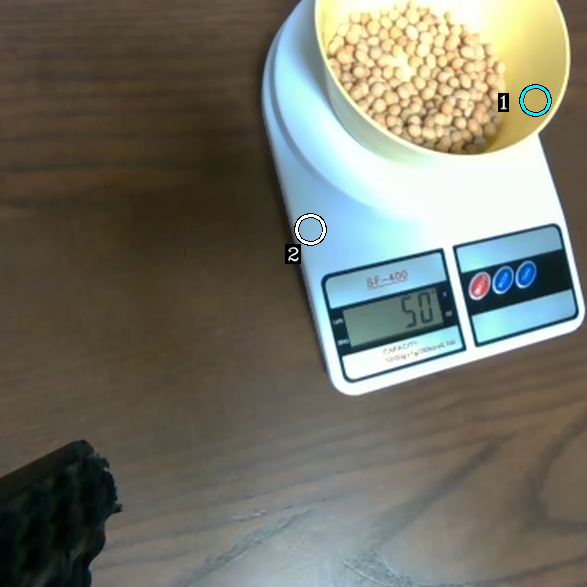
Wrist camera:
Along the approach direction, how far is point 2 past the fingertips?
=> ~18.0 cm.
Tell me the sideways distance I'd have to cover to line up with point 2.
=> 2.6 cm to the left.
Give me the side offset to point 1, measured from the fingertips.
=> 8.3 cm to the right.
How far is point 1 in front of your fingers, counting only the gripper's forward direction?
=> ~19.9 cm.
